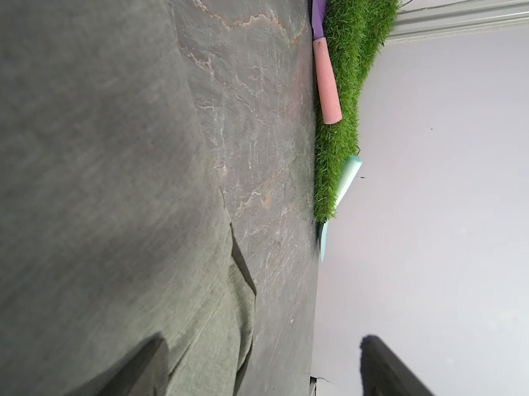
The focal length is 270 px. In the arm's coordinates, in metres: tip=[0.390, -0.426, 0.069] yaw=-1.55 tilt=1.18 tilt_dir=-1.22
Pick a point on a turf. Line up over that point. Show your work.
Turf: pixel (362, 2)
Spot straight below the gripper: (137, 314)
Offset right in the image ≈ 0.329 m
Offset up in the image ≈ 0.247 m
Image right, in the arm's axes = (cos(yaw), sin(yaw)) = (cos(-1.55), sin(-1.55)) = (0.021, -1.000)
Image up, in the arm's axes = (-sin(yaw), cos(yaw)) = (1.000, 0.021)
Move = offset right × image right + offset up × image up = 0.329 × (0.021, -1.000) + 0.247 × (1.000, 0.021) = (0.254, -0.324) m
New position = tip + move = (0.390, -0.426) + (0.254, -0.324) = (0.644, -0.750) m
Distance to move = √(0.254² + (-0.324)²) = 0.412 m
Lined up already (within 0.02 m)? 0.412 ≥ 0.02, so no
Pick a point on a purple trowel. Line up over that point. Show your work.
Purple trowel: pixel (325, 75)
Spot straight below the gripper: (137, 314)
Offset right in the image ≈ 0.304 m
Offset up in the image ≈ 0.162 m
Image right, in the arm's axes = (cos(yaw), sin(yaw)) = (cos(-1.55), sin(-1.55)) = (0.021, -1.000)
Image up, in the arm's axes = (-sin(yaw), cos(yaw)) = (1.000, 0.021)
Move = offset right × image right + offset up × image up = 0.304 × (0.021, -1.000) + 0.162 × (1.000, 0.021) = (0.168, -0.301) m
New position = tip + move = (0.390, -0.426) + (0.168, -0.301) = (0.558, -0.727) m
Distance to move = √(0.168² + (-0.301)²) = 0.345 m
Lined up already (within 0.02 m)? 0.345 ≥ 0.02, so no
